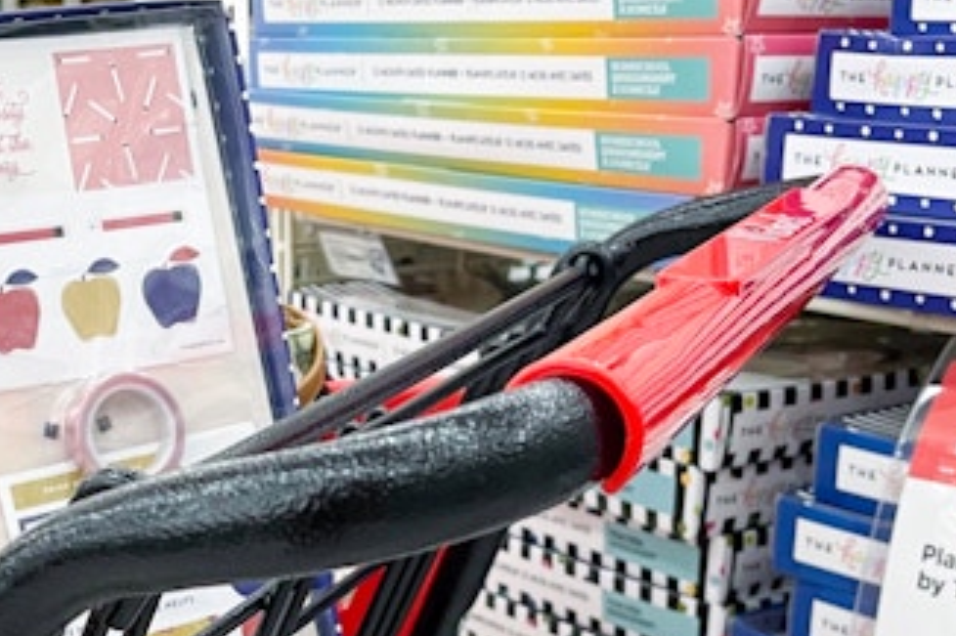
From where the picture was taken, the red cart handle grip is about 33.6 inches away.
